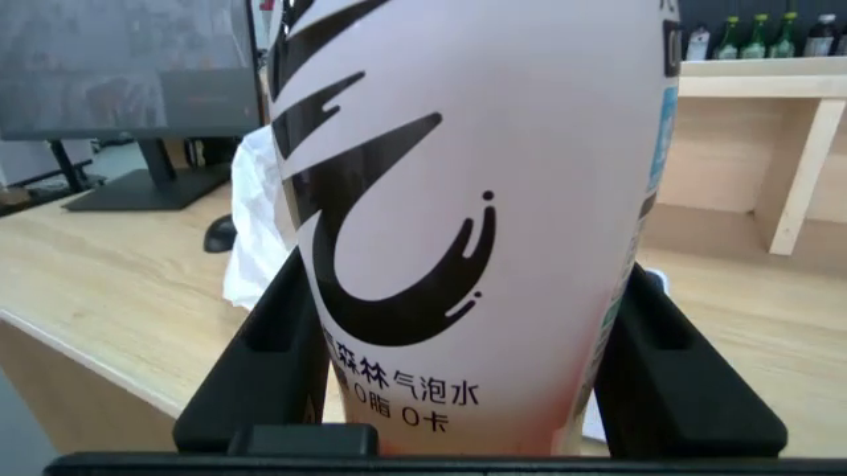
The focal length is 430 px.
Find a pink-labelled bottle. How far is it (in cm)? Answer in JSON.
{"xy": [471, 113], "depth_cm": 5.6}
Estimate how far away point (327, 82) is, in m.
0.060
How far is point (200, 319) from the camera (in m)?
0.435
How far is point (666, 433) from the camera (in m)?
0.070
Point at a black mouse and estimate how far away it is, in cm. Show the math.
Location: (219, 238)
Edge pixels: (220, 218), (220, 251)
Apparent size = 251 − 218 = 33 px
Physical size ≈ 4.6 cm
Distance = focal length × physical size ÷ apparent size = 430 × 4.6 ÷ 33 = 59.9 cm
